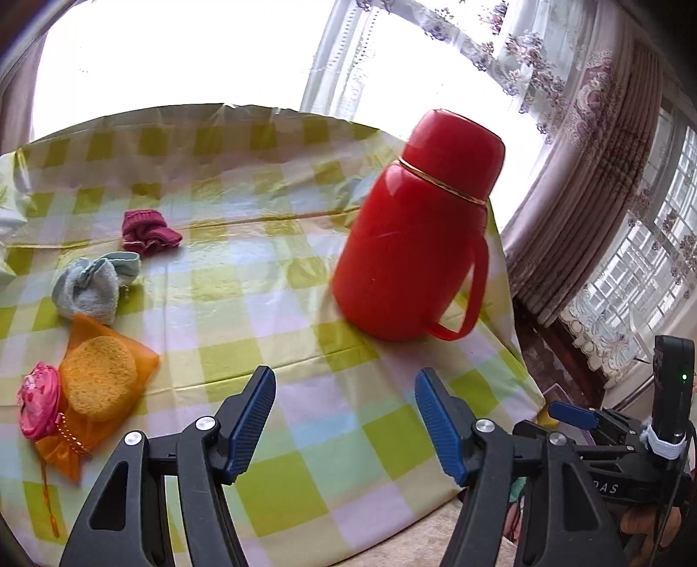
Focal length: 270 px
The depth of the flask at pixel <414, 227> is 205 mm.
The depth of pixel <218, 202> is 380 mm.
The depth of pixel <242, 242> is 338 mm.
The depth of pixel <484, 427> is 70 mm.
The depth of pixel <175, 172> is 363 mm.
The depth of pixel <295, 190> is 433 mm.
